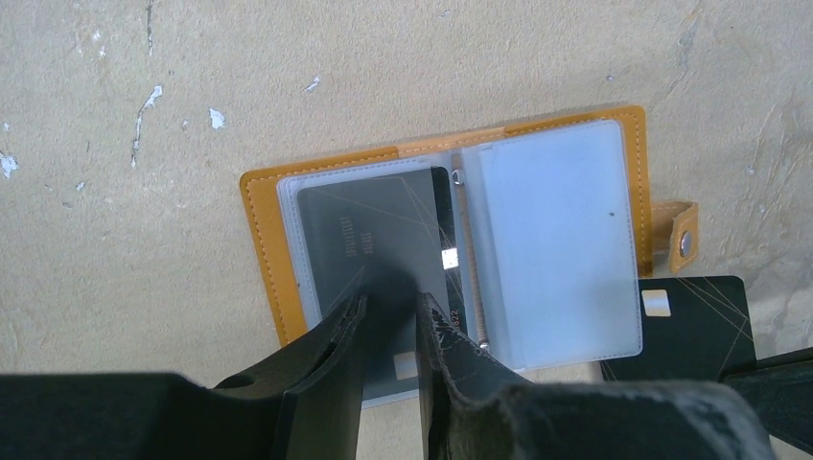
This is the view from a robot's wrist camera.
[request] Along the approach direction, how far is the black credit card at pixel (380, 219) past the fingertips? Report lengths in millimetres. Reply in plain English.
[reply] Counting only the direction the gripper points, the black credit card at pixel (380, 219) is ahead of the jaw tips by 21 millimetres.
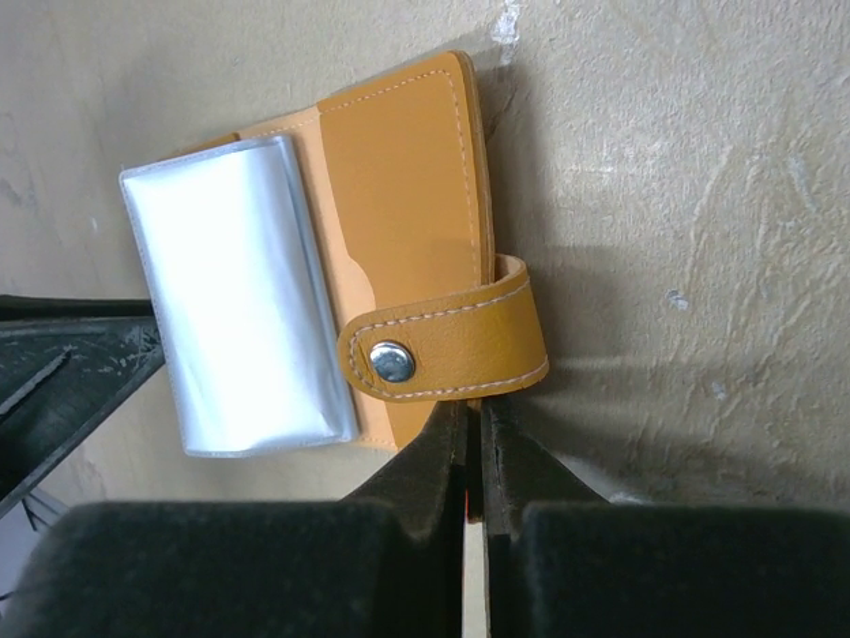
[request] Along the approach direction, how far is the orange-tan fold-over card holder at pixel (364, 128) past the fingertips? Report lengths in millimetres. Reply in plain English.
[reply] Counting only the direction the gripper points, the orange-tan fold-over card holder is ahead of the jaw tips by 45 millimetres.
